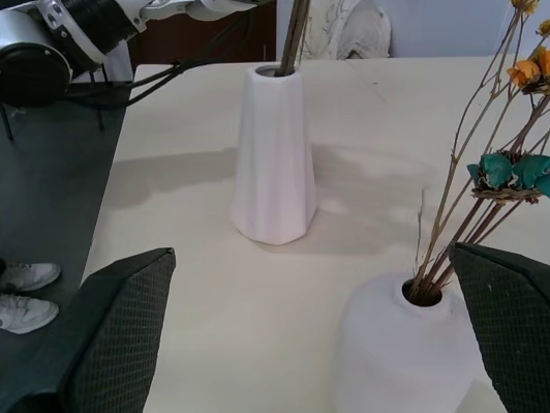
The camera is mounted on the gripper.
Q: how far the surface at [257, 131] from the surface at [115, 159]
1. 19.8 inches 2. 9.3 inches
A: 2.
Q: Does the surface at [115, 159] lie farther from the camera than the surface at [139, 366]?
1. No 2. Yes
A: 2.
Q: Looking at this photo, is the surface at [109, 269] or the surface at [374, 46] farther from where the picture was taken?
1. the surface at [374, 46] 2. the surface at [109, 269]
A: 1.
Q: Nearer to camera: the surface at [257, 131], or the surface at [505, 313]?
1. the surface at [257, 131] 2. the surface at [505, 313]
A: 2.
